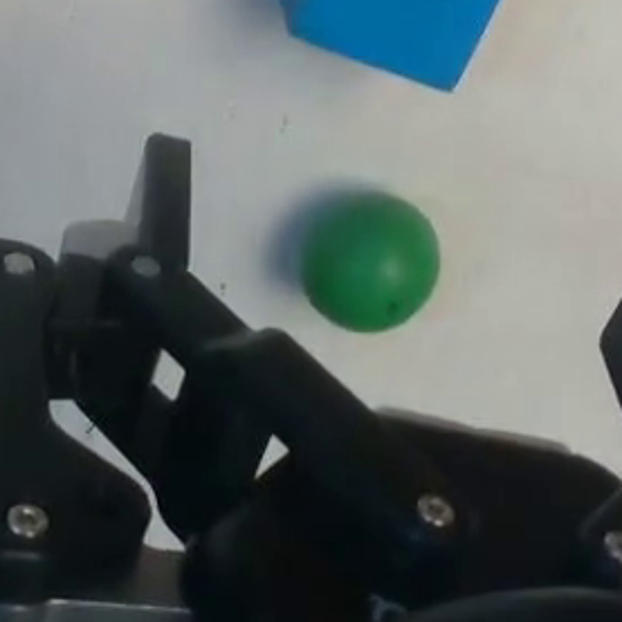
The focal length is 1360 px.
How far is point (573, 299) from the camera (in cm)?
47.0
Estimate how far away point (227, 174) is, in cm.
43.3
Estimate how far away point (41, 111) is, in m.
0.417
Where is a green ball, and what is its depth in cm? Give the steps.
Position in the image: (369, 250)
Edges: (370, 194), (370, 331)
Apparent size = 331 − 194 = 137 px
Physical size ≈ 4.2 cm
Depth = focal length × physical size / apparent size = 1360 × 4.2 / 137 = 41.7 cm
